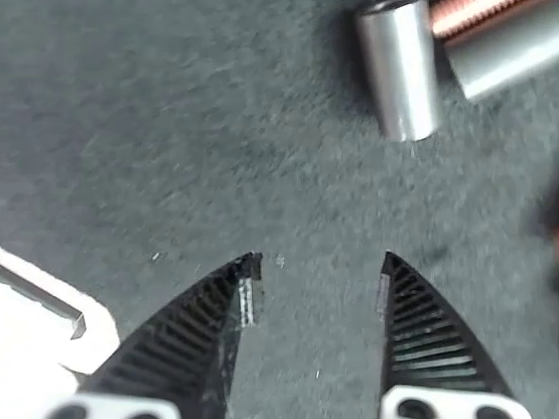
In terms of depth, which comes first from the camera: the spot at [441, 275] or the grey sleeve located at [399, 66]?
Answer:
the grey sleeve located at [399, 66]
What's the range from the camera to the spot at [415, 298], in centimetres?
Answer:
10.8 centimetres
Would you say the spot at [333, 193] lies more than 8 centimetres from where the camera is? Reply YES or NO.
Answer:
YES
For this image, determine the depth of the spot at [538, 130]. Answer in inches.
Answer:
5.8 inches
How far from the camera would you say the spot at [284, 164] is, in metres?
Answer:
0.162 metres
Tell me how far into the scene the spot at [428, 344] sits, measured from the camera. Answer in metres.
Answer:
0.093 metres
